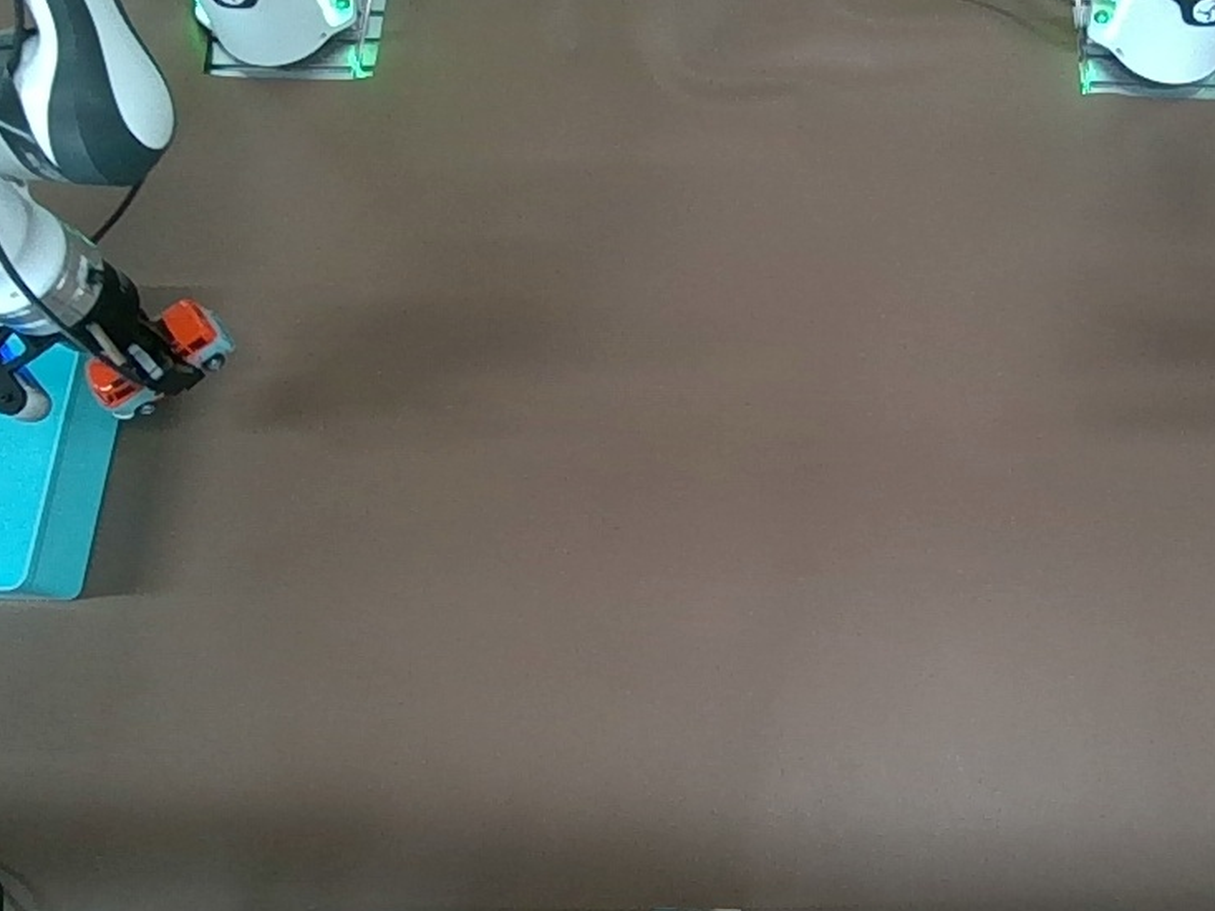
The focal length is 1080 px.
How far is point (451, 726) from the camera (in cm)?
101.6
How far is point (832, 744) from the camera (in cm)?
101.5
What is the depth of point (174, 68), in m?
1.25
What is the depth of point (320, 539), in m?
1.07
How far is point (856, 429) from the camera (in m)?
1.11
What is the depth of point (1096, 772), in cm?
100.4
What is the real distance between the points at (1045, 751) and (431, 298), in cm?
77.1
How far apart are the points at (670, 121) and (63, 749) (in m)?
0.88
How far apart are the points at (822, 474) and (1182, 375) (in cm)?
39.5
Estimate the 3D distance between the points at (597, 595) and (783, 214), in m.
0.47
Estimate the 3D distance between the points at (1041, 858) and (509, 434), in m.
0.65
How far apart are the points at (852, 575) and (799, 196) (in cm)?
43.0
